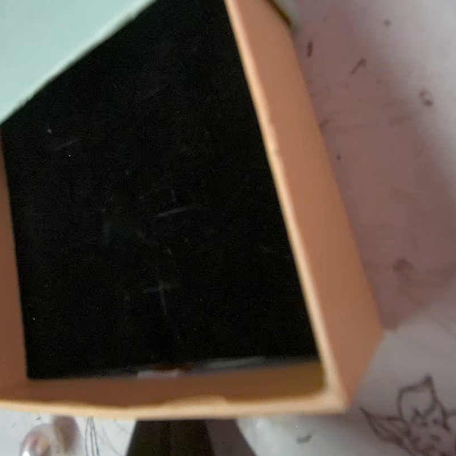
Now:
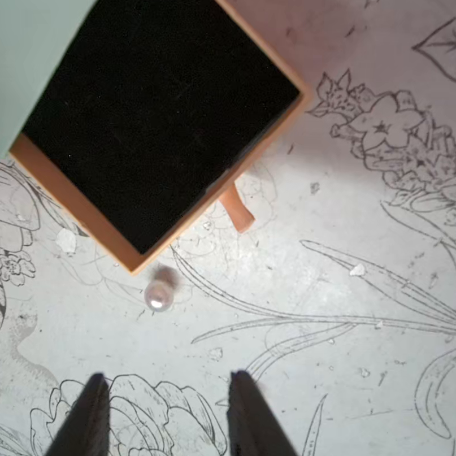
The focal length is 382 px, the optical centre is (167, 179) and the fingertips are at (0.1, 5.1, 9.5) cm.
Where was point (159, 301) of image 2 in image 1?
out of view
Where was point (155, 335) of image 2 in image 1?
out of view
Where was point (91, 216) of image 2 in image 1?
out of view
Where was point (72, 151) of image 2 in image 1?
[25, 193]
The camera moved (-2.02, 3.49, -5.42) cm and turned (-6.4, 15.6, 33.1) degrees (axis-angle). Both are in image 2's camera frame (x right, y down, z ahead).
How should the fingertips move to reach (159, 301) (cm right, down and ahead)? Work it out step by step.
In image 1: out of view, so can't triangulate
Depth by eye ≈ 17.5 cm
Right of the camera ≈ -0.4 cm
Down from the camera ≈ 5.2 cm
Offset = (right, down, depth) - fingertips = (-0.4, 5.2, 17.5) - (0.1, 5.1, 9.5) = (-0.5, 0.1, 8.0) cm
Between the fingers? no
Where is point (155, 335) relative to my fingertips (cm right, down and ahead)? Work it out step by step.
In image 1: out of view, so can't triangulate
Depth by eye ≈ 19.2 cm
Right of the camera ≈ -0.6 cm
Down from the camera ≈ 7.4 cm
Offset = (right, down, depth) - fingertips = (-0.6, 7.4, 19.2) - (0.1, 5.1, 9.5) = (-0.7, 2.3, 9.7) cm
Between the fingers? no
